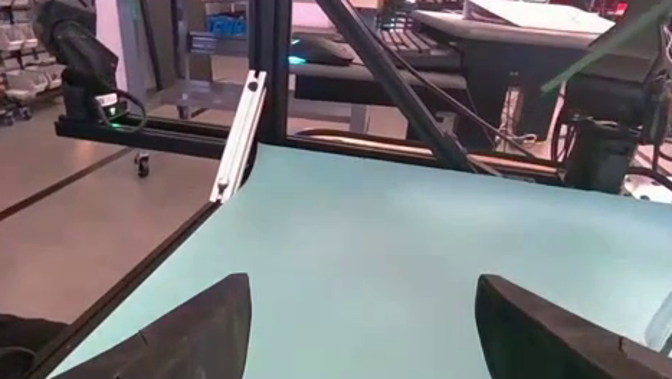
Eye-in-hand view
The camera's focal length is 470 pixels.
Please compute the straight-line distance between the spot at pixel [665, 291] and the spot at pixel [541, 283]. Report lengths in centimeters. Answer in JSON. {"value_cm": 9.5}
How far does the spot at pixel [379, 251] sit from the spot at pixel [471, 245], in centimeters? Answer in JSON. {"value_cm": 8.3}
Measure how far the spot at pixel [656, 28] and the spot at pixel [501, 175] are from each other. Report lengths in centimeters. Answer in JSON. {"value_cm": 19.0}
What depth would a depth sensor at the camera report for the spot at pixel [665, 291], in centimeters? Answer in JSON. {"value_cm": 35.8}
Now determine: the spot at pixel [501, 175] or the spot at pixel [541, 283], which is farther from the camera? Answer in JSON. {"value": "spot at pixel [501, 175]"}
